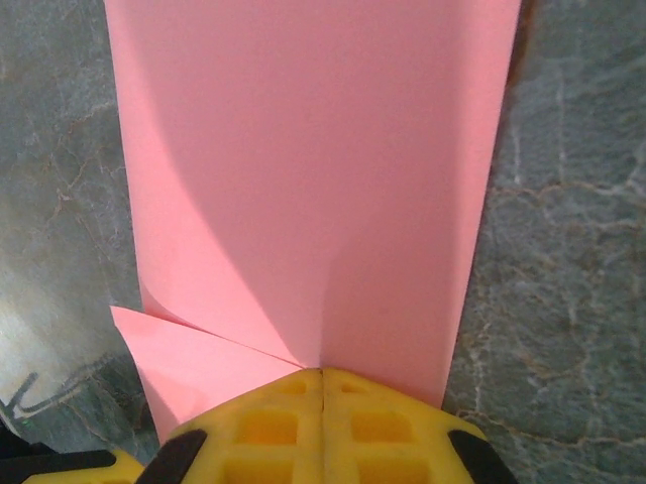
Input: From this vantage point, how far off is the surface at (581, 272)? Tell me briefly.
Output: Looking through the camera, the surface at (581, 272) is about 5.7 cm away.
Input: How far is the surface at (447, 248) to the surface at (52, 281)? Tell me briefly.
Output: The surface at (447, 248) and the surface at (52, 281) sit about 20.8 cm from each other.
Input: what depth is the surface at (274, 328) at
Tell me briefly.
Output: Along the camera's viewing axis, the surface at (274, 328) is 9.9 cm out.
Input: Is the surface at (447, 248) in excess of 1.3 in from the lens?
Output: Yes
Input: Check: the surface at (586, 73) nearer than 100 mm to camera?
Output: Yes
